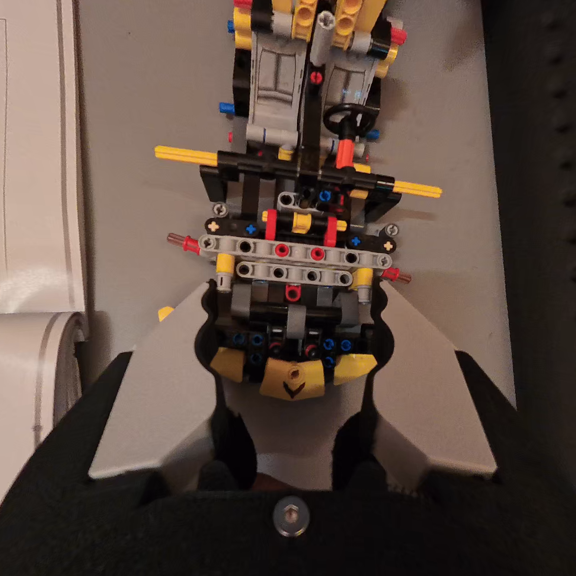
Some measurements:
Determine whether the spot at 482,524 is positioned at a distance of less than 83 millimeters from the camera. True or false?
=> true
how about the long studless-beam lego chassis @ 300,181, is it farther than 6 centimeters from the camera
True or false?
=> true
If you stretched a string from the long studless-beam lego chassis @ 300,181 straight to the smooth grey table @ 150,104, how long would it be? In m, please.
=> around 0.102 meters
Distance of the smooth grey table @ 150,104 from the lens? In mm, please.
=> around 168 millimeters
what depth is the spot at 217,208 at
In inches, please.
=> around 5.3 inches
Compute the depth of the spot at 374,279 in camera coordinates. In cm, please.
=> around 13.7 centimeters
